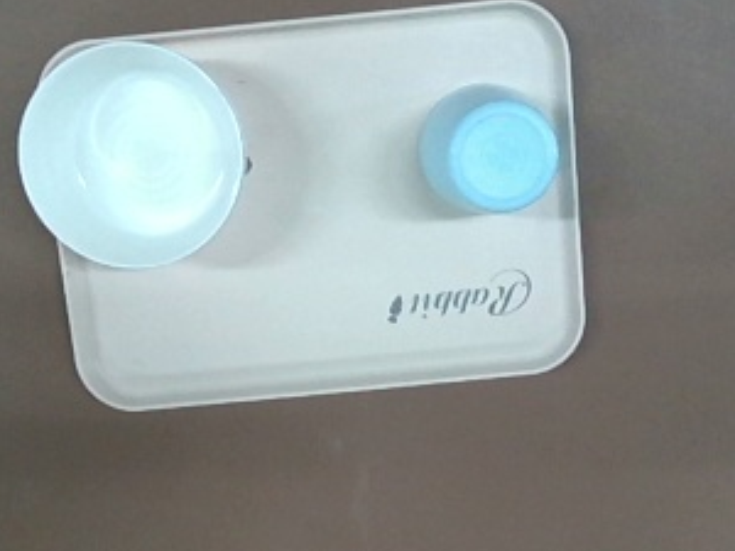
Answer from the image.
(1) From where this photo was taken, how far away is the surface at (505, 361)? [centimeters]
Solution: around 58.1 centimeters
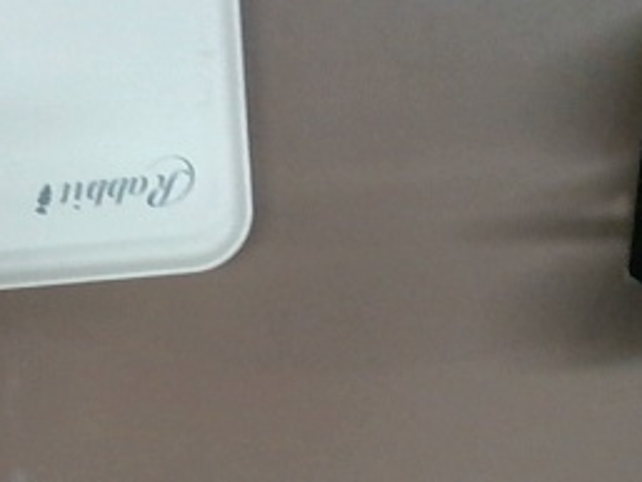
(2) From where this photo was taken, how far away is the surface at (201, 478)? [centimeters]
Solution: around 57.9 centimeters
